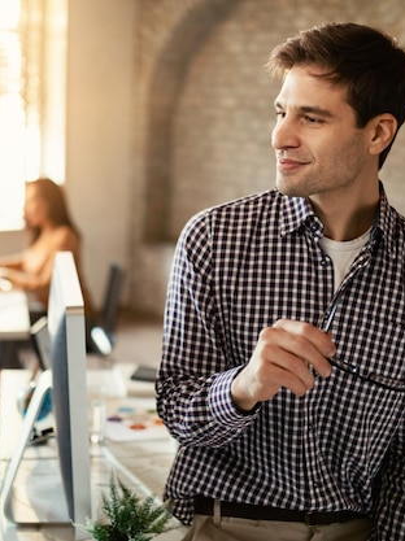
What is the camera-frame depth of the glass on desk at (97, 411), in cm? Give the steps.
Edges: (96, 385), (99, 443)
Real span across the line of sight ~ 16.2 cm
Span in the image = sqrt((99 - 96)**2 + (443 - 385)**2) = 58 px
Focal length ~ 820 px
Depth = focal length * real span / span in the image = 820 * 16.2 / 58 = 229.0 cm
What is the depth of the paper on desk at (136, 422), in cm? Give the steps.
Edges: (104, 433), (167, 429)
Real span across the line of sight ~ 18.0 cm
Span in the image = sqrt((167 - 104)**2 + (433 - 429)**2) = 63 px
Depth = focal length * real span / span in the image = 820 * 18.0 / 63 = 234.3 cm
